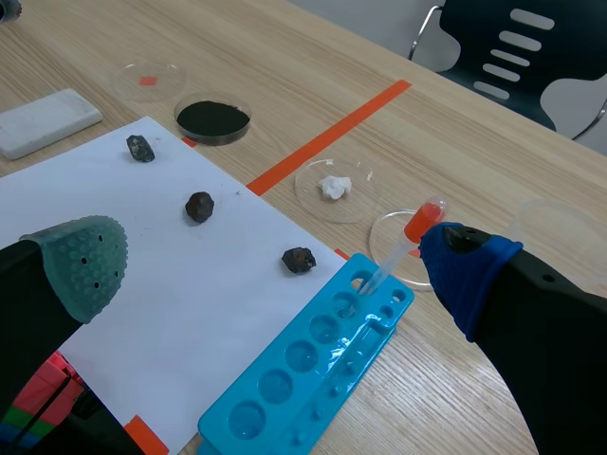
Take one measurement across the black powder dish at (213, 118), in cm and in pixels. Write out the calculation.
Real span ≈ 8.6 cm
Edges: (175, 119), (249, 119)
Apparent span = 249 - 175 = 74 px
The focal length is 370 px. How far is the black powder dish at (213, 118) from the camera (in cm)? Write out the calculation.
Depth = focal length · real span / apparent span = 370 · 8.6 / 74 = 43.0 cm
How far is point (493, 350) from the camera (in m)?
0.088
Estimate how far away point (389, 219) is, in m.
0.384
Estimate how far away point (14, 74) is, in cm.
44.8
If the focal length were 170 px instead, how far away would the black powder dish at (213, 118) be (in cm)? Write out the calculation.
Depth = focal length · real span / apparent span = 170 · 8.6 / 74 = 19.8 cm
